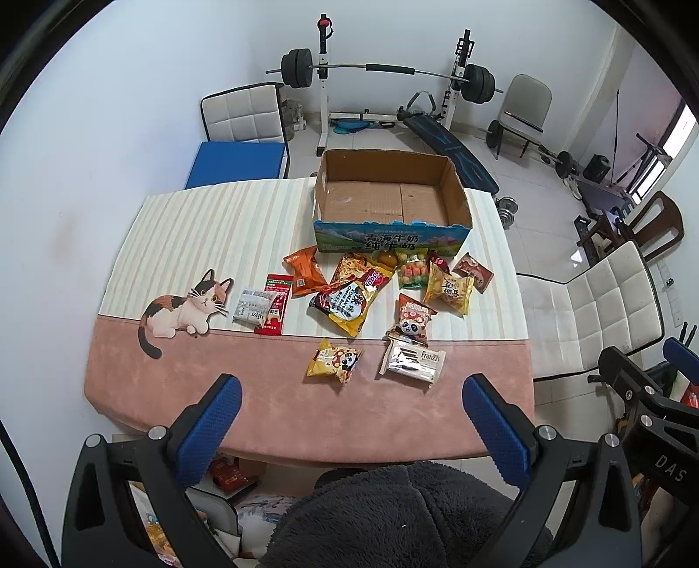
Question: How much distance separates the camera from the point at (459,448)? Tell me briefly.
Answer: The z-distance from the camera to the point at (459,448) is 433 millimeters.

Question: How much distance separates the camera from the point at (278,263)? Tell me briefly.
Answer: The z-distance from the camera to the point at (278,263) is 594 millimeters.

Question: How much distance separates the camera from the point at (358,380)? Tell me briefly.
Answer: The z-distance from the camera to the point at (358,380) is 492 millimeters.

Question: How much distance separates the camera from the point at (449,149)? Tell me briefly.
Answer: The z-distance from the camera to the point at (449,149) is 1581 millimeters.

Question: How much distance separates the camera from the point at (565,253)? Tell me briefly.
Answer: The z-distance from the camera to the point at (565,253) is 1468 millimeters.

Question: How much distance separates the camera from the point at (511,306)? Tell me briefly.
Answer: The z-distance from the camera to the point at (511,306) is 562 millimeters.

